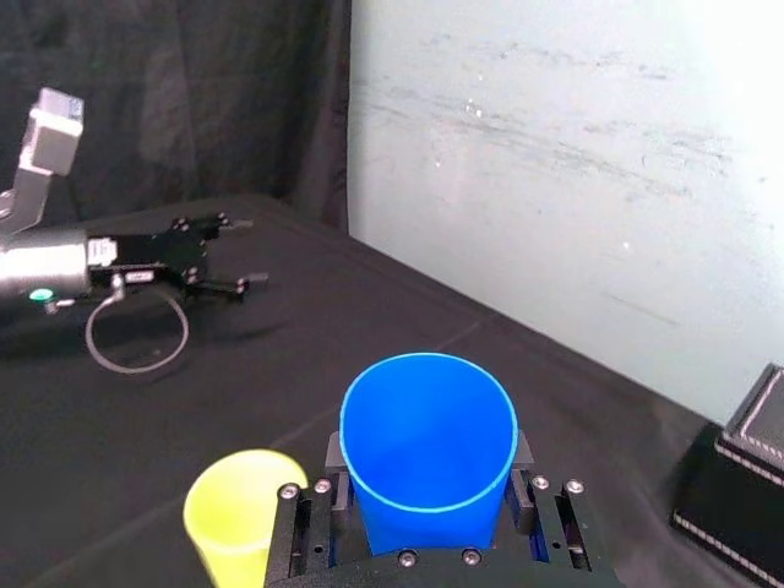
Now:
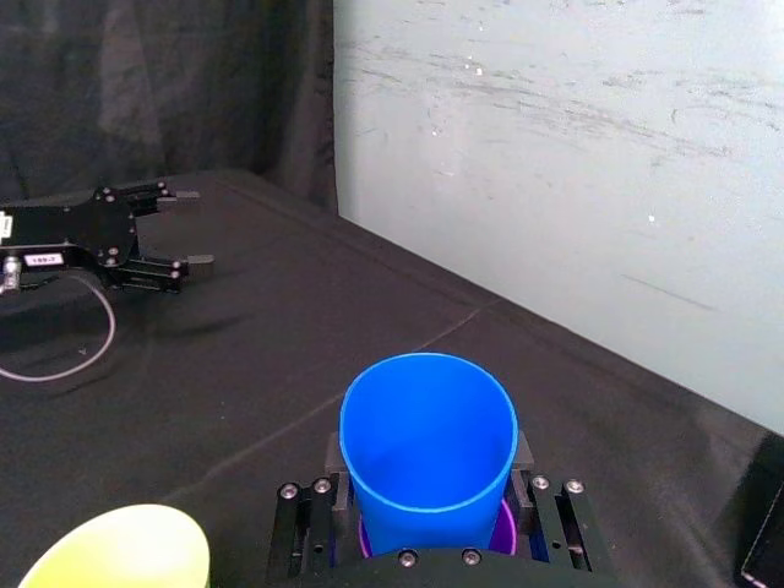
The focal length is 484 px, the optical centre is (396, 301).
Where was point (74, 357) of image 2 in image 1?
[150, 356]
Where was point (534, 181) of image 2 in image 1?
[526, 210]
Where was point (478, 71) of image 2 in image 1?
[477, 113]
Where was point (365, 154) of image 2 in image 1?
[374, 180]
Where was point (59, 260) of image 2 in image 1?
[150, 277]
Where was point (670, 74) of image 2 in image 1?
[640, 125]
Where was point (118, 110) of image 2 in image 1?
[162, 143]
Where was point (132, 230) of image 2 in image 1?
[205, 254]
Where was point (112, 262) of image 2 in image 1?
[192, 280]
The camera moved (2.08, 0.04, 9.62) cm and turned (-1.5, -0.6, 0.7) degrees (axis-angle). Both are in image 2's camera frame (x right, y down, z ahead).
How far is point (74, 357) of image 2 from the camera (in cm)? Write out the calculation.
Same point in image 1: (150, 356)
Lens distortion: small
Without the rotation = (150, 356) rotated by (1.5, 0.6, -0.7) degrees = (158, 346)
Parallax in x = 158 - 74 = 84 px
Pixels from centre = 158 - 396 = -238 px
Depth = (focal length * move right - pixels from centre * move ahead) / parallax = (484 * 2.08 - (-238) * 9.62) / 84 = (1006.72 - (-2289.56)) / 84 = 3296.28 / 84 = 39.2 cm
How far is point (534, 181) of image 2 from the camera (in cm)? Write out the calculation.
Same point in image 1: (526, 210)
Lens distortion: small
Without the rotation = (526, 210) rotated by (1.5, 0.6, -0.7) degrees = (531, 195)
Parallax in y = 195 - 181 = 14 px
Pixels from centre = 195 - 301 = -106 px
Depth = (focal length * move down - pixels from centre * move ahead) / parallax = (484 * 0.04 - (-106) * 9.62) / 14 = (19.36 - (-1019.72)) / 14 = 1039.08 / 14 = 74.2 cm
